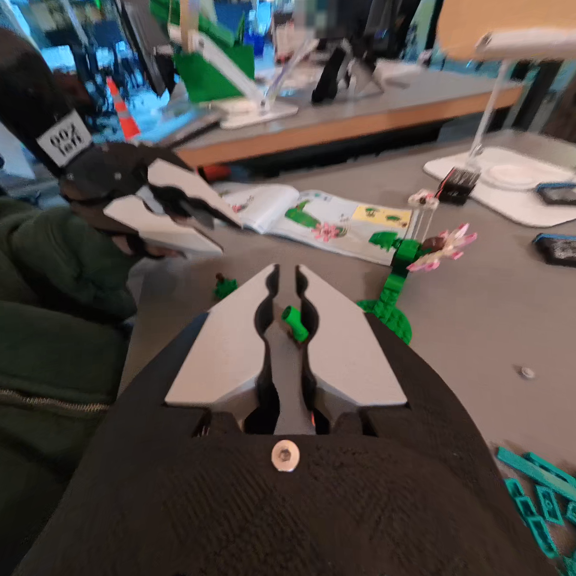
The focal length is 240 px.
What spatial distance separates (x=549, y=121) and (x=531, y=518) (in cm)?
256.5

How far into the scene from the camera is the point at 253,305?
99 millimetres

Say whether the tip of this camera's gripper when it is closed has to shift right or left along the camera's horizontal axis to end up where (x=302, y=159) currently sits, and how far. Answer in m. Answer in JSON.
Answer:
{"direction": "right", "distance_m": 0.031}

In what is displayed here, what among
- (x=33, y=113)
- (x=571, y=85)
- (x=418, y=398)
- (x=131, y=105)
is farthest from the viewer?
(x=131, y=105)

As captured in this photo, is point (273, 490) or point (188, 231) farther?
point (188, 231)

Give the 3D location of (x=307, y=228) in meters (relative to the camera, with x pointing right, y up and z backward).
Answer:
(0.029, 0.085, -0.345)

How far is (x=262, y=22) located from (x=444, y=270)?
7.24 meters

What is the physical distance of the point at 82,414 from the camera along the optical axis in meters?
0.19

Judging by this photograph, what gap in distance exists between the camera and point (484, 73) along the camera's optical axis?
288.0 cm

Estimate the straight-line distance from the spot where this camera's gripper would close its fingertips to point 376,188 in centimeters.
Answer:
33.7

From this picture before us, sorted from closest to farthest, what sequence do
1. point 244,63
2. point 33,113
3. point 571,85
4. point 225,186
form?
point 33,113 → point 225,186 → point 244,63 → point 571,85

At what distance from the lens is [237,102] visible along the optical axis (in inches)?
25.15

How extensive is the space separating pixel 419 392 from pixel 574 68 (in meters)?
3.48

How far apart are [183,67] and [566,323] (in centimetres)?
87.9

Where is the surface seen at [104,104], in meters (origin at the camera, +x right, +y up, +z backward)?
(-2.575, 2.579, -3.392)

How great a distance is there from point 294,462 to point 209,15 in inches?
53.29

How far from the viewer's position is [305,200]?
1.286 feet

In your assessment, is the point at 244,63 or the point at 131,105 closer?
the point at 244,63

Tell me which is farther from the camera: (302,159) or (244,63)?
(244,63)

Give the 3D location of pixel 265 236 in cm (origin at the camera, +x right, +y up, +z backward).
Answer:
(-3.2, 7.5, -35.3)

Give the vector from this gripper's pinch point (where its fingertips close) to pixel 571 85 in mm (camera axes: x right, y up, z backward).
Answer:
(1762, 1243, -1347)

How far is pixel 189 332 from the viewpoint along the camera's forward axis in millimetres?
86

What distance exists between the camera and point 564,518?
0.461 ft

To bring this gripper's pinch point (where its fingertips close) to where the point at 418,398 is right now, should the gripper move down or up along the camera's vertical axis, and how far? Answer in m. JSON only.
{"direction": "down", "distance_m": 0.043}

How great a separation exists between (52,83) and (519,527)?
0.30 metres

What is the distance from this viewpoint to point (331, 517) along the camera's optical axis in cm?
4.2

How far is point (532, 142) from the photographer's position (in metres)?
0.46
